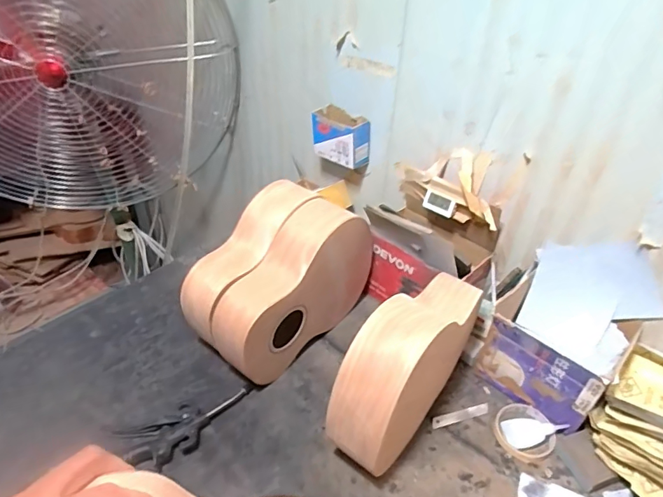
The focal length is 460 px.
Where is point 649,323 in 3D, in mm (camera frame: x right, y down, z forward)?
(461, 109, 670)

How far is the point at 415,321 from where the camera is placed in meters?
0.53

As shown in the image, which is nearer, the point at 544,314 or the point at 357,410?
the point at 357,410

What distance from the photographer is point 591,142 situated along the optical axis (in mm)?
623

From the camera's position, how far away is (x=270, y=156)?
122.9 centimetres

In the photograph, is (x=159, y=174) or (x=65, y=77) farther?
(x=159, y=174)

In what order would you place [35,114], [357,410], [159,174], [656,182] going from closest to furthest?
1. [357,410]
2. [656,182]
3. [35,114]
4. [159,174]

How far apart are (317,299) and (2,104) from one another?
0.79 metres

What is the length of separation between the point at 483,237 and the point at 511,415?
11.30 inches

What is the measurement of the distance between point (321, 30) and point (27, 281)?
4.763 feet

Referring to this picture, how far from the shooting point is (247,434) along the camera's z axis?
2.209 ft

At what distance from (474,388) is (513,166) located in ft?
1.17

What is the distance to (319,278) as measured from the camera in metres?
0.70

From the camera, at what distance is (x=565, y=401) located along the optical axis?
0.65 m

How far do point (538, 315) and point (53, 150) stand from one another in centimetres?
109.8

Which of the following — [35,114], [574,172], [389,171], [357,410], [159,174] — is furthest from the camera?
[159,174]

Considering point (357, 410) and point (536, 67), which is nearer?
point (357, 410)

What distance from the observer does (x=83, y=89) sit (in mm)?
964

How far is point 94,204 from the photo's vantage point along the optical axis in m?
1.20

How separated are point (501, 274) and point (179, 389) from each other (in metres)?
0.57

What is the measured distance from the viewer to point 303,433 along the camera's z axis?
0.67 m

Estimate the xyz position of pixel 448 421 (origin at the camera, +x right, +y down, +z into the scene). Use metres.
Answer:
(0.176, 0.262, 0.696)

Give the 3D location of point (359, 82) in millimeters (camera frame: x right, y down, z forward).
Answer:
(52, -302, 840)
